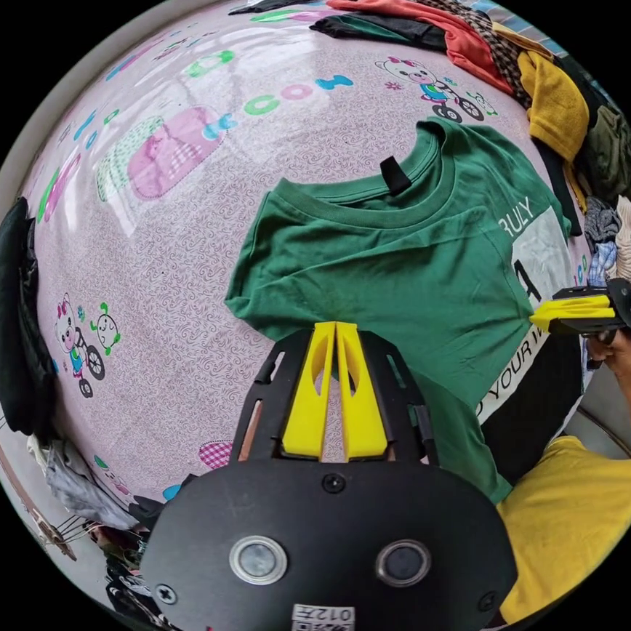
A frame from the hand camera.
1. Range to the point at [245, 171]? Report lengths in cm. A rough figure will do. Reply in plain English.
From the lens, the point at [245, 171] is about 16 cm away.
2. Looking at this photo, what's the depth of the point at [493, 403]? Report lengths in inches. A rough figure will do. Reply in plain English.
Along the camera's viewing axis, the point at [493, 403] is 7 in out.
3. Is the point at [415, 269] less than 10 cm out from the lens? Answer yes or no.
No.
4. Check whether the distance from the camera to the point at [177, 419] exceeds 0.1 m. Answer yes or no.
Yes.
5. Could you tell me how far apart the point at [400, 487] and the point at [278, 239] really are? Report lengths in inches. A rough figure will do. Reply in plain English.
Taking depth into account, the point at [400, 487] and the point at [278, 239] are 7 in apart.
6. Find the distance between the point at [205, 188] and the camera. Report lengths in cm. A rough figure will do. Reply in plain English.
Looking through the camera, the point at [205, 188] is about 16 cm away.
